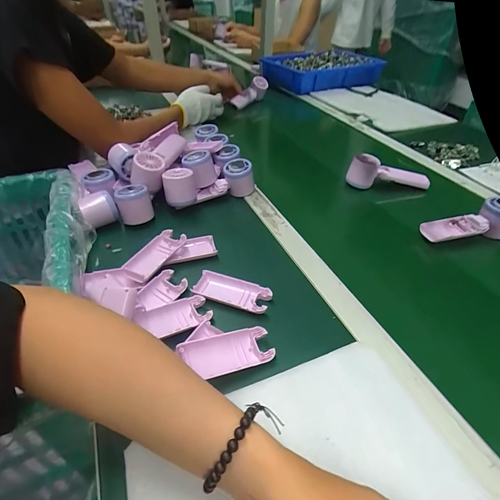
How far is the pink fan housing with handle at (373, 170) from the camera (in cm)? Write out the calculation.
Endpoints: (352, 160), (427, 189)
Physical span ≈ 16.7 cm
Apparent span = √((427 - 352)² + (189 - 160)²) = 80 px
Focal length ≈ 320 px
Distance = focal length · physical span / apparent span = 320 · 16.7 / 80 = 66.8 cm
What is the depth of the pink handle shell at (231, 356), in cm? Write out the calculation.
Endpoints: (176, 352), (266, 331)
Physical span ≈ 10.1 cm
Apparent span = √((266 - 176)² + (352 - 331)²) = 92 px
Distance = focal length · physical span / apparent span = 320 · 10.1 / 92 = 35.1 cm
